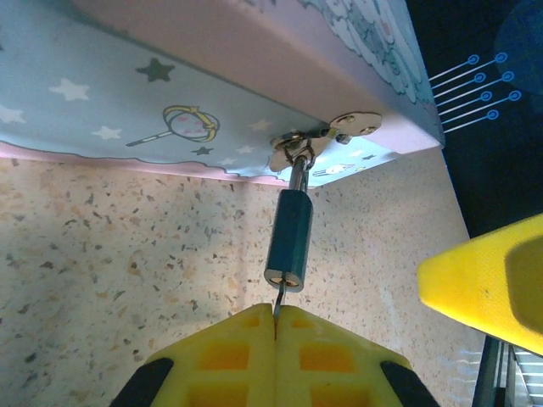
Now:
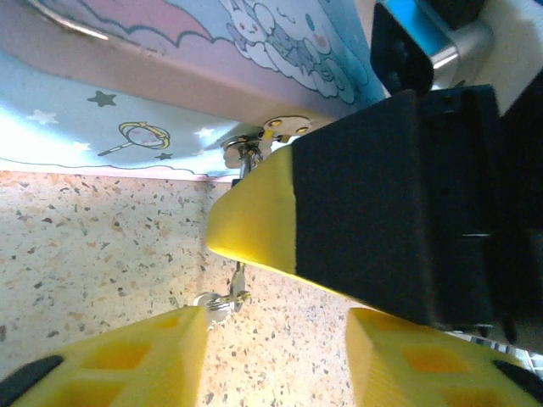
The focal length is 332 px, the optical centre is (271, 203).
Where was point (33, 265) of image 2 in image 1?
[25, 330]
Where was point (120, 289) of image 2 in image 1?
[135, 352]
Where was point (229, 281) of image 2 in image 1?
hidden
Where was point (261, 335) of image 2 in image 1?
hidden
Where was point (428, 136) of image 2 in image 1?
moved
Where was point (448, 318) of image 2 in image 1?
moved
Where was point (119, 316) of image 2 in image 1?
hidden
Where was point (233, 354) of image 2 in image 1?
out of view
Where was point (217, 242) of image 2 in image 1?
moved
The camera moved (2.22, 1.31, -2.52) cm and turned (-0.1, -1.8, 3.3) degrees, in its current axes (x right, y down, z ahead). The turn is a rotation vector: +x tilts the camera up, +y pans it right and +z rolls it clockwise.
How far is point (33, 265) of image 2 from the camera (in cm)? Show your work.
Match in image 1: (25, 330)
Lens distortion: small
Corrected for the turn = (25, 330) rotated by (0.1, 1.8, -3.3) degrees = (48, 340)
Parallax in y = 340 − 265 = 75 px
Pixels from centre = 340 − 203 = 137 px
Depth = (focal length × move down − pixels from centre × move ahead) ÷ parallax = (332 × 1.31 − 137 × (-2.52)) ÷ 75 = (434.92 − (-345.24)) ÷ 75 = 780.16 ÷ 75 = 10.4 cm
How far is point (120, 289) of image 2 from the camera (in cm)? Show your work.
Match in image 1: (135, 352)
Lens distortion: small
Corrected for the turn = (135, 352) rotated by (0.1, 1.8, -3.3) degrees = (156, 357)
Parallax in y = 357 − 289 = 68 px
Pixels from centre = 357 − 203 = 154 px
Depth = (focal length × move down − pixels from centre × move ahead) ÷ parallax = (332 × 1.31 − 154 × (-2.52)) ÷ 68 = (434.92 − (-388.08)) ÷ 68 = 823 ÷ 68 = 12.1 cm
